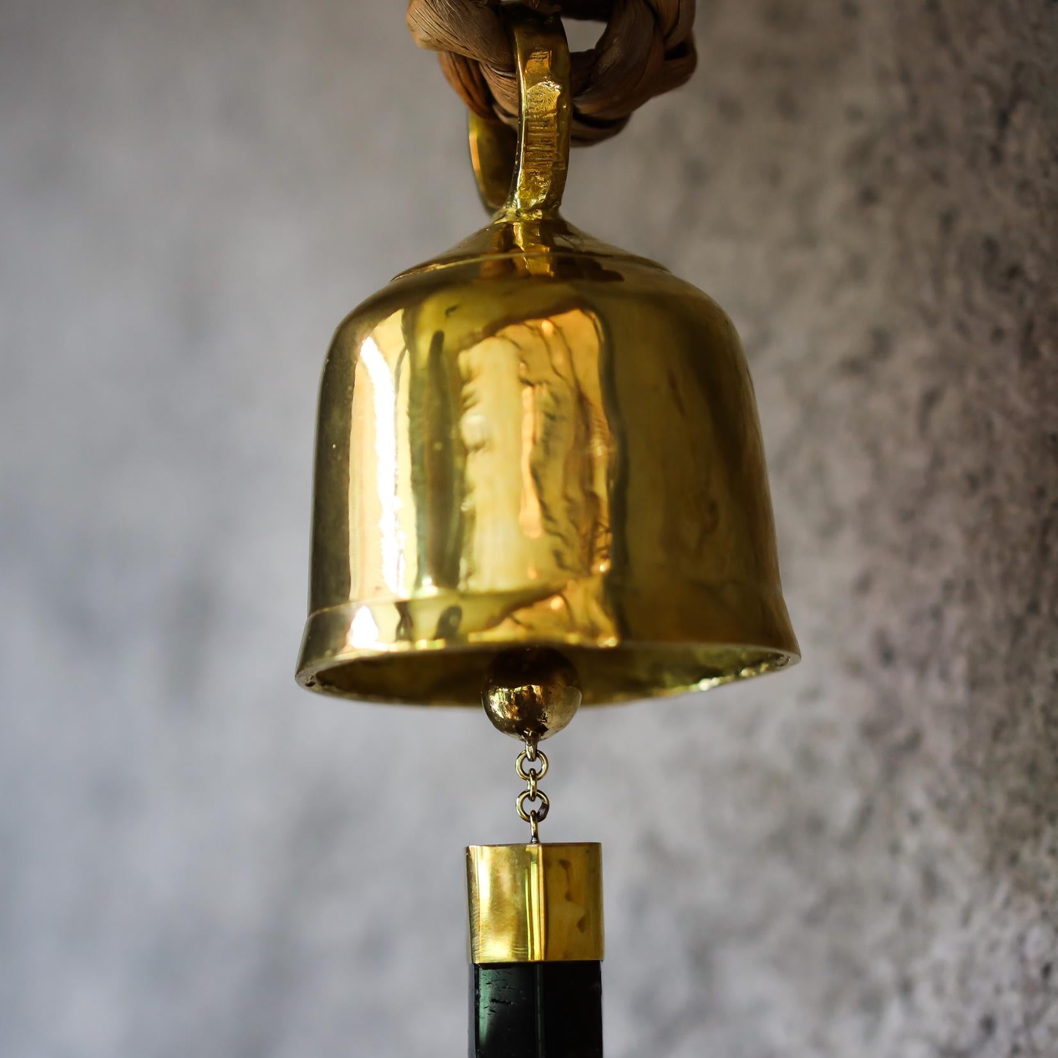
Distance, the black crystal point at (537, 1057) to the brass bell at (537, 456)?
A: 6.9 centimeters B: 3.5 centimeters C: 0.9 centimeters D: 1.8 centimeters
A
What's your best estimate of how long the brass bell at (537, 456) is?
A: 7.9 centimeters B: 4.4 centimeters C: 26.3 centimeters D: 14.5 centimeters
A
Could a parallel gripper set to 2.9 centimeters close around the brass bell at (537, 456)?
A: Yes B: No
B
